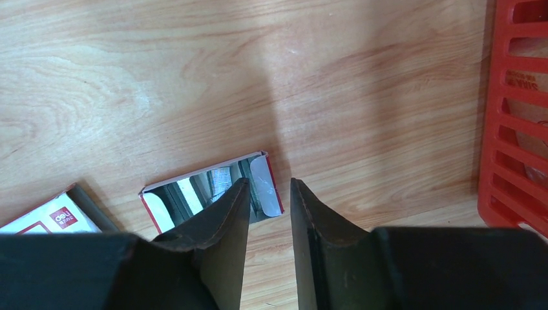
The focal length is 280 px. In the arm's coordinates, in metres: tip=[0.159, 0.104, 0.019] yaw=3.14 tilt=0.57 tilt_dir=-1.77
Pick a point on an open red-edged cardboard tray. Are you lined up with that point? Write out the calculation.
Open red-edged cardboard tray: pixel (210, 190)
Spot straight below the gripper: (259, 185)
Offset right in the image ≈ -0.027 m
Offset up in the image ≈ -0.004 m
Image right, in the arm's axes = (cos(yaw), sin(yaw)) = (cos(3.14), sin(3.14)) = (-1.000, 0.002)
Image up, in the arm's axes = (-sin(yaw), cos(yaw)) = (-0.002, -1.000)
Move = offset right × image right + offset up × image up = -0.027 × (-1.000, 0.002) + (-0.004) × (-0.002, -1.000) = (0.027, 0.004) m
Goal = tip + move = (0.159, 0.104) + (0.027, 0.004) = (0.186, 0.108) m
Distance to move = √(0.027² + 0.004²) = 0.027 m
Lined up (within 0.02 m)? 0.027 ≥ 0.02, so no
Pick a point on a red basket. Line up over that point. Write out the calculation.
Red basket: pixel (517, 110)
Spot straight below the gripper: (259, 185)
Offset right in the image ≈ 0.129 m
Offset up in the image ≈ 0.040 m
Image right, in the arm's axes = (cos(yaw), sin(yaw)) = (cos(3.14), sin(3.14)) = (-1.000, 0.002)
Image up, in the arm's axes = (-sin(yaw), cos(yaw)) = (-0.002, -1.000)
Move = offset right × image right + offset up × image up = 0.129 × (-1.000, 0.002) + 0.040 × (-0.002, -1.000) = (-0.129, -0.040) m
Goal = tip + move = (0.159, 0.104) + (-0.129, -0.040) = (0.030, 0.064) m
Distance to move = √((-0.129)² + (-0.040)²) = 0.135 m
Already lined up (within 0.02 m)? 0.135 ≥ 0.02, so no
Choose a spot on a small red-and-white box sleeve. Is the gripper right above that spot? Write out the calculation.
Small red-and-white box sleeve: pixel (55, 216)
Spot straight below the gripper: (259, 185)
Offset right in the image ≈ -0.105 m
Offset up in the image ≈ -0.009 m
Image right, in the arm's axes = (cos(yaw), sin(yaw)) = (cos(3.14), sin(3.14)) = (-1.000, 0.002)
Image up, in the arm's axes = (-sin(yaw), cos(yaw)) = (-0.002, -1.000)
Move = offset right × image right + offset up × image up = -0.105 × (-1.000, 0.002) + (-0.009) × (-0.002, -1.000) = (0.105, 0.009) m
Goal = tip + move = (0.159, 0.104) + (0.105, 0.009) = (0.264, 0.113) m
Distance to move = √(0.105² + 0.009²) = 0.105 m
Lined up (within 0.02 m)? 0.105 ≥ 0.02, so no
